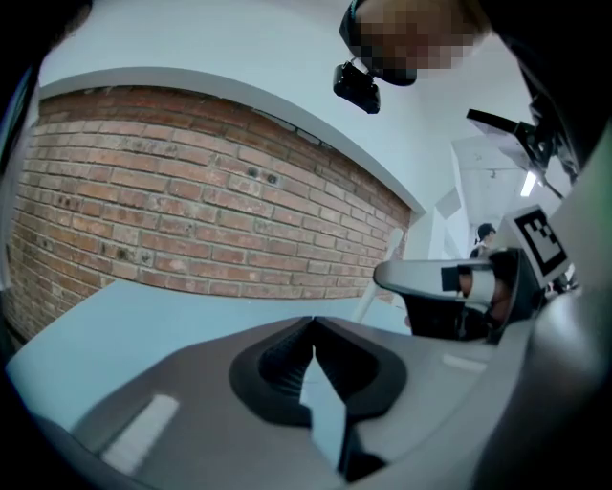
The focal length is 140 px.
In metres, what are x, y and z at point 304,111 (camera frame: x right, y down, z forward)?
(-0.007, -0.422, 0.356)

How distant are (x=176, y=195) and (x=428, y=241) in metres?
1.30

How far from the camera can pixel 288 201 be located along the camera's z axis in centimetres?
49.8

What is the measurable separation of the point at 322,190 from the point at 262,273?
0.39 metres

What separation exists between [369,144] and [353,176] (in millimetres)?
165

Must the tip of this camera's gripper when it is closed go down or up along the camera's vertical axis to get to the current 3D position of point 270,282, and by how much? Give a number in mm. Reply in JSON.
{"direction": "down", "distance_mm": 80}

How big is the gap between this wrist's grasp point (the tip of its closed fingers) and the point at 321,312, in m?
0.45

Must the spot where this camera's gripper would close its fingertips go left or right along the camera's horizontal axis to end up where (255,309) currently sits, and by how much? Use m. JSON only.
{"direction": "left", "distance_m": 0.172}

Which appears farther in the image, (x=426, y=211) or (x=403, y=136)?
(x=426, y=211)

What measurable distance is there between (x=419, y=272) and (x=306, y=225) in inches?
18.30

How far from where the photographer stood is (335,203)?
23.47 inches

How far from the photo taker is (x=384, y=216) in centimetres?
77.6

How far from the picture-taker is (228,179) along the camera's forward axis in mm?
394

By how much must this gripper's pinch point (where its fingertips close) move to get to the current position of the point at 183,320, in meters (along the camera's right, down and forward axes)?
(-0.320, 0.135, 0.163)

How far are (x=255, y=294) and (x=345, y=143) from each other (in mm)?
649

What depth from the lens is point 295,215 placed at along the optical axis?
518 mm

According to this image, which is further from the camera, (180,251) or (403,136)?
(403,136)

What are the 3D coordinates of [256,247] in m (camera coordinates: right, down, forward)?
(-0.167, 0.006, 0.465)

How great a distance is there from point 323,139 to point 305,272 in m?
0.52

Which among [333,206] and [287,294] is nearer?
[287,294]

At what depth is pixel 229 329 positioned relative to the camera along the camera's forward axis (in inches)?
12.23

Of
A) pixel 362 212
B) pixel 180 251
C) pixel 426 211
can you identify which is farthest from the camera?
pixel 426 211

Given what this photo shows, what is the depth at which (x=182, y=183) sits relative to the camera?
0.33 meters

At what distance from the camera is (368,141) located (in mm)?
485

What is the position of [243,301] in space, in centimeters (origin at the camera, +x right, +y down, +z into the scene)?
(-21.3, 18.9, 44.3)

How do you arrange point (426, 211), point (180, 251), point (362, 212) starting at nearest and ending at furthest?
point (180, 251) < point (362, 212) < point (426, 211)

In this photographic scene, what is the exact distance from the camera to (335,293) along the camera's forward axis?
0.65 m
